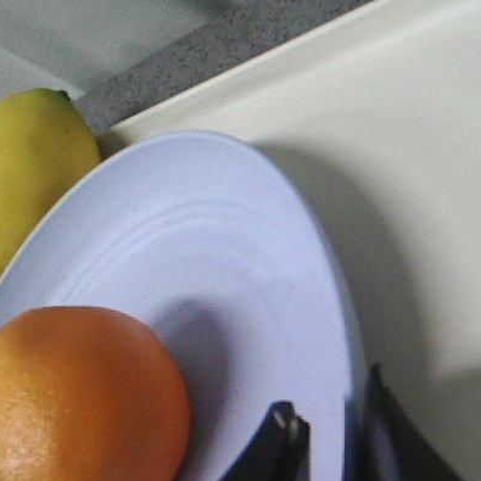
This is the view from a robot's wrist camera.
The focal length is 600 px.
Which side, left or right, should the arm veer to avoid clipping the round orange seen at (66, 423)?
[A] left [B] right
[B]
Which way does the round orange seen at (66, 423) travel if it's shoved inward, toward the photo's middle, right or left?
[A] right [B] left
[A]
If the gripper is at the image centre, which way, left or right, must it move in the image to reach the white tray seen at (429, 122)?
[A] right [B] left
[A]
